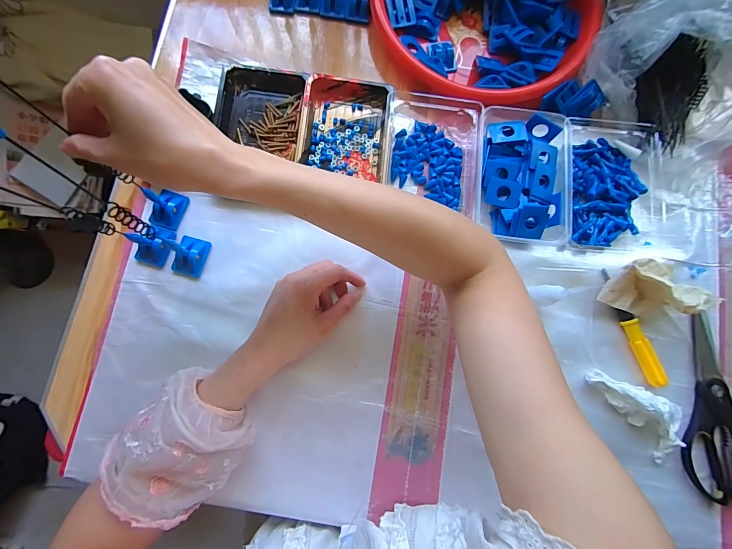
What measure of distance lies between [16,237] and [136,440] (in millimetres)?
1158

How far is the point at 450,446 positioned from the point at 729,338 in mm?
392

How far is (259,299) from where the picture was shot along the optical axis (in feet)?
1.283

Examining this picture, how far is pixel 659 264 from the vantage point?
1.352 ft

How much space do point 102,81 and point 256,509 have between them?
0.402 m

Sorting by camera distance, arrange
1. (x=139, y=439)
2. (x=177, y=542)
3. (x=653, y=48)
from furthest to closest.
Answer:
1. (x=177, y=542)
2. (x=653, y=48)
3. (x=139, y=439)

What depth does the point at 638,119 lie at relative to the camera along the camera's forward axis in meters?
0.446

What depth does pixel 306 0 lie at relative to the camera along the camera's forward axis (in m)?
0.454

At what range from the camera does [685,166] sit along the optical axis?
432mm

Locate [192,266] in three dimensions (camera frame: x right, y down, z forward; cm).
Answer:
(-20.2, -1.0, 38.6)

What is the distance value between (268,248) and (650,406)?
47.2 cm

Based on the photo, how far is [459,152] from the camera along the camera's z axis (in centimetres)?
43.0

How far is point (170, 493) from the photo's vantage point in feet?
1.012

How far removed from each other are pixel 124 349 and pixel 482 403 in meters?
0.382

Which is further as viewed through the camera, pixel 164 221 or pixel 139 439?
pixel 164 221

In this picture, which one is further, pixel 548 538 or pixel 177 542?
pixel 177 542

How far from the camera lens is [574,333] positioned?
1.335 feet

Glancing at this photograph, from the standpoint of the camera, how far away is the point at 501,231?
415 mm

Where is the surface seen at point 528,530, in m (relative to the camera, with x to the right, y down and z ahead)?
(0.098, 0.154, 0.200)

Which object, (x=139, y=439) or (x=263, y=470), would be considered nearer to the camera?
(x=139, y=439)

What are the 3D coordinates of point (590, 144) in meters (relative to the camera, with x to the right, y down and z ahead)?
(0.296, -0.171, 0.437)

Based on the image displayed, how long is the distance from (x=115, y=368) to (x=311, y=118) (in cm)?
37.6

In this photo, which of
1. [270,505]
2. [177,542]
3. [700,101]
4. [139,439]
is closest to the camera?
[139,439]
